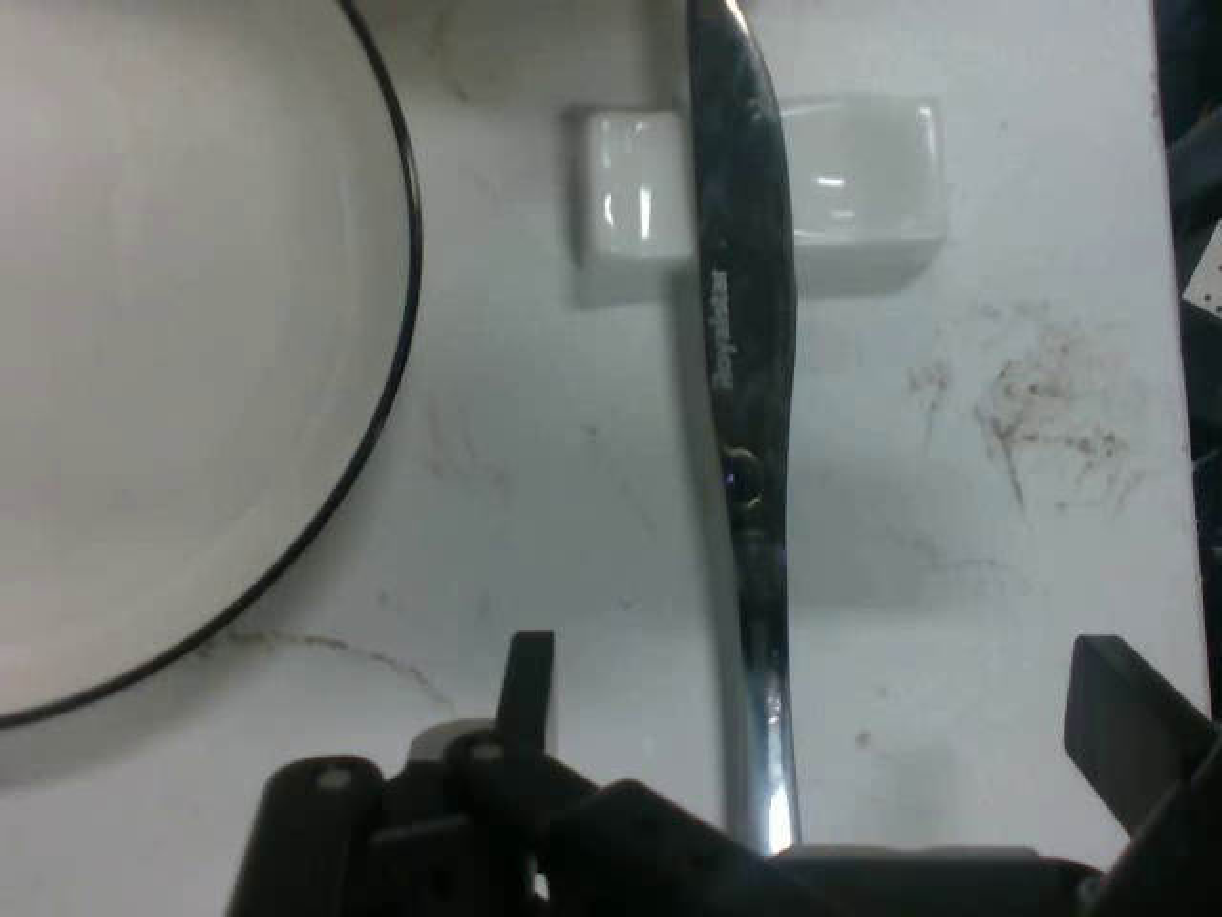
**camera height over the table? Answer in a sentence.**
The camera is 23.7 cm above the table.

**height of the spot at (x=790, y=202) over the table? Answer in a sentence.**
Measured up from the table, the spot at (x=790, y=202) is at 1.8 cm.

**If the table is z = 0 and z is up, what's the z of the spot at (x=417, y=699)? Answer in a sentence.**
Measured up from the table, the spot at (x=417, y=699) is at 0.0 cm.

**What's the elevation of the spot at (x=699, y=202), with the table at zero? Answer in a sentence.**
Relative to the table, the height of the spot at (x=699, y=202) is 1.6 cm.

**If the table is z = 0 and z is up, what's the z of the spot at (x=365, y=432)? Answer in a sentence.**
The spot at (x=365, y=432) is 2.7 cm above the table.

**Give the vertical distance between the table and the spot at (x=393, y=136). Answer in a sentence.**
The spot at (x=393, y=136) is 2.1 cm above the table.

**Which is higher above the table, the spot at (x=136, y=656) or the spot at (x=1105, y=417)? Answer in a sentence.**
The one that's higher is the spot at (x=136, y=656).

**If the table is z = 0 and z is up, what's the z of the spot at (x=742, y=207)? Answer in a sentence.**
The spot at (x=742, y=207) is 1.8 cm above the table.

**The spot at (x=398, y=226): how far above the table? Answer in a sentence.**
Measured up from the table, the spot at (x=398, y=226) is at 2.0 cm.

